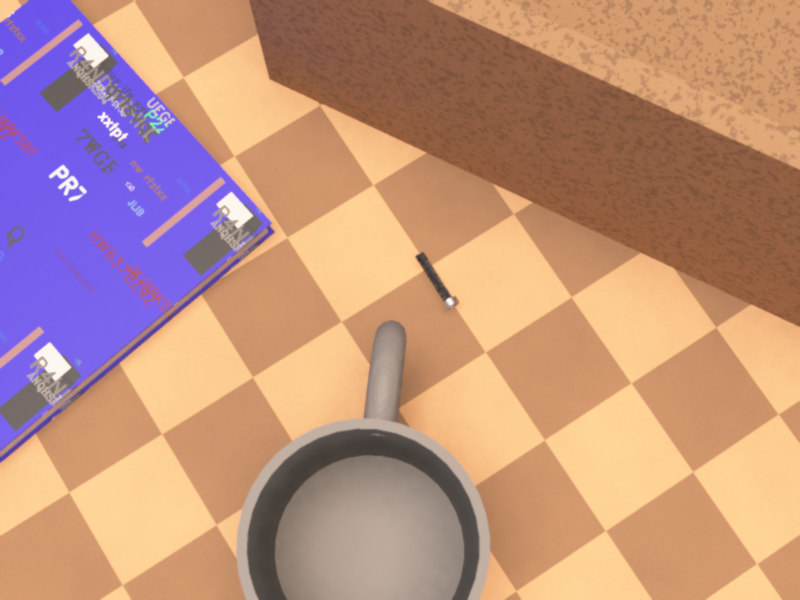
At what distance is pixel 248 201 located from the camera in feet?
1.419

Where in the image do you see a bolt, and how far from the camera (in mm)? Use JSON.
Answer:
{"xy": [437, 282], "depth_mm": 434}

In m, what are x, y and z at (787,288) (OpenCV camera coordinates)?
(0.133, -0.004, 0.406)

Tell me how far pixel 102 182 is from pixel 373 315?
110mm

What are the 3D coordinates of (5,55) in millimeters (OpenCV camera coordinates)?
(-148, -92, 445)

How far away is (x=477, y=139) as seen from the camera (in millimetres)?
413

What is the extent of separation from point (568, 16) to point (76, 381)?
0.756ft

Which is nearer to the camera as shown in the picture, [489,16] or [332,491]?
[489,16]

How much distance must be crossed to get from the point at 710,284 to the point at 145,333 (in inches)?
8.20

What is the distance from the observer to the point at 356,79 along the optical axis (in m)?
0.414

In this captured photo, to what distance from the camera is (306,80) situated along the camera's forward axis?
439 millimetres

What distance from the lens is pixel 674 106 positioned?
327 mm

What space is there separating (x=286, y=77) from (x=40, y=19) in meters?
0.096

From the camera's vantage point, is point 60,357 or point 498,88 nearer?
point 498,88

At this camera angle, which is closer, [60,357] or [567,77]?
[567,77]

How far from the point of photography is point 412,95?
1.325 ft

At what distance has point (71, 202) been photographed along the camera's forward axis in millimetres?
432

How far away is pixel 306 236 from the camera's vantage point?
1.453 ft
